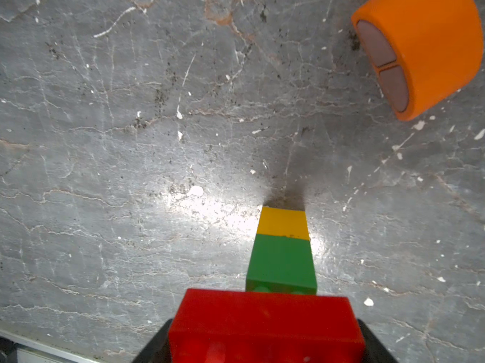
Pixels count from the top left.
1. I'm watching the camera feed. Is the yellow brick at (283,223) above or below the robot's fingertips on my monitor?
Above.
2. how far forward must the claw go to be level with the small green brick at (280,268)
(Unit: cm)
2.4 centimeters.
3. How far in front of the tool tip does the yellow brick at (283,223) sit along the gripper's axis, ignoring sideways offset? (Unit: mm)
65 millimeters.
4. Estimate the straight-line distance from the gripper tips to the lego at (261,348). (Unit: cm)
1.8 centimeters.
